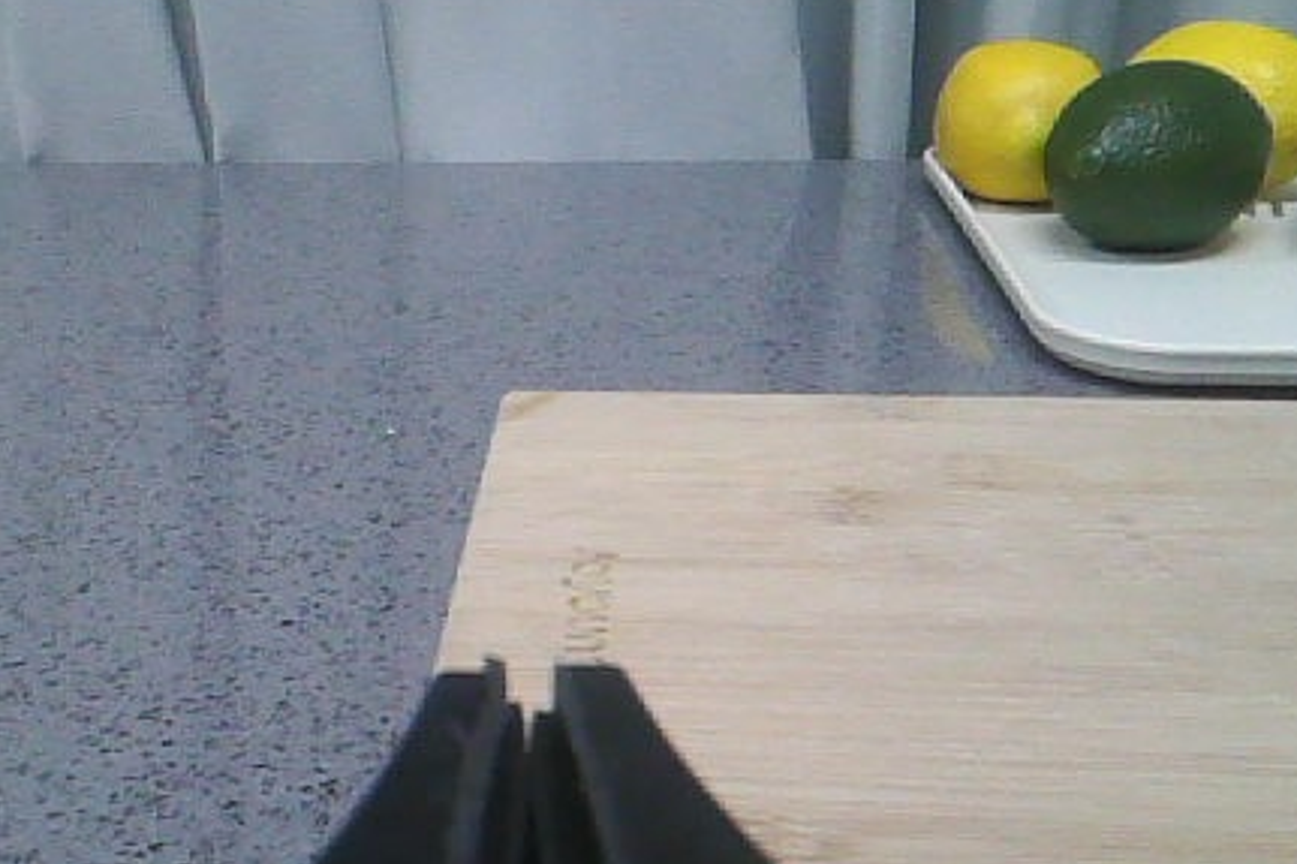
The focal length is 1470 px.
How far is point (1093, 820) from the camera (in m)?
0.220
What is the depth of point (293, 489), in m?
0.369
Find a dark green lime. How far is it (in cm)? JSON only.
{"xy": [1157, 155], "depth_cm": 48.8}
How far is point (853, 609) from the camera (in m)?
0.276
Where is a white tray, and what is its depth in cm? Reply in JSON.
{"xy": [1277, 305], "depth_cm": 46.7}
